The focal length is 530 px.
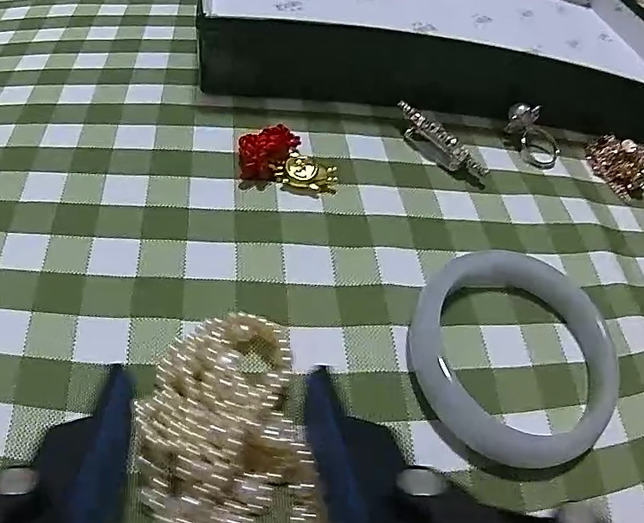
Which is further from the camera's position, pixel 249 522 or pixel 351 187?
pixel 351 187

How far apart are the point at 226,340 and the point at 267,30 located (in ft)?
0.39

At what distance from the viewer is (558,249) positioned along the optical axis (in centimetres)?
18.4

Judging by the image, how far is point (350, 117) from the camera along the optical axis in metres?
0.21

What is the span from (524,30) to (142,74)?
24.8 centimetres

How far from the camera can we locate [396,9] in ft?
0.96

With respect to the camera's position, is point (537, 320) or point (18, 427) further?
point (537, 320)

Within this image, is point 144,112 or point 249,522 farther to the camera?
point 144,112

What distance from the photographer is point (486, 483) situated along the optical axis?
0.12 metres

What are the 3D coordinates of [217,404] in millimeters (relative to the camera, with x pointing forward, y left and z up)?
(121, 24, -34)

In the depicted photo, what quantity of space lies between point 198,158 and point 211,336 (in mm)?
74

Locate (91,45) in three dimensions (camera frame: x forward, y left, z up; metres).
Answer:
(0.223, 0.107, 0.105)

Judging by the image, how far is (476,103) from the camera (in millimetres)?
224

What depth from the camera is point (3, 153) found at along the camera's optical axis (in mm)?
168

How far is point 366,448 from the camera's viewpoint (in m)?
0.09

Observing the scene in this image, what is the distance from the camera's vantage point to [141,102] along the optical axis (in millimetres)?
198
